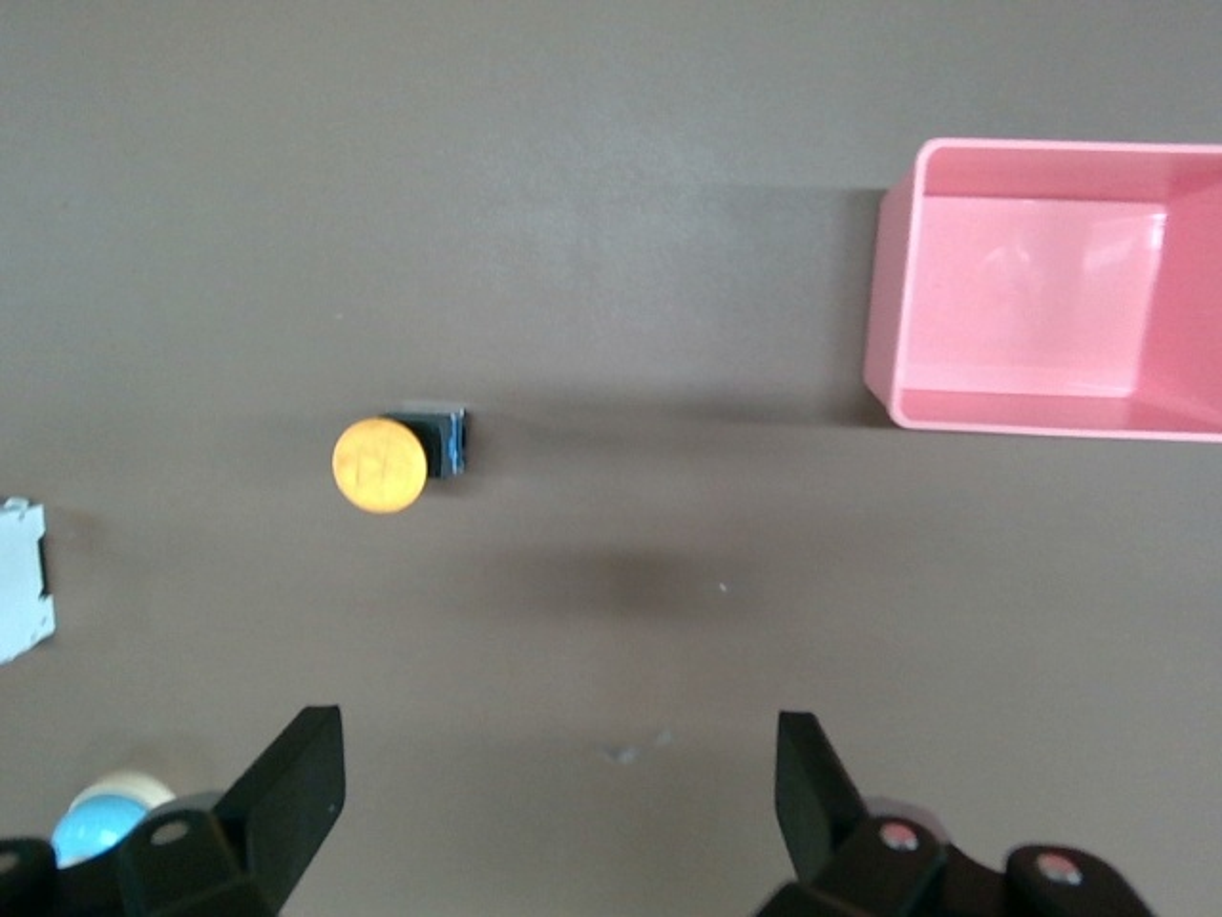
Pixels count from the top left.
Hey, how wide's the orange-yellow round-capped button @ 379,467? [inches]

Edge to edge, the orange-yellow round-capped button @ 379,467 spans 1.5 in.

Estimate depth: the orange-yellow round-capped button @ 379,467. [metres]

The distance from the camera to the orange-yellow round-capped button @ 379,467 is 0.299 m.

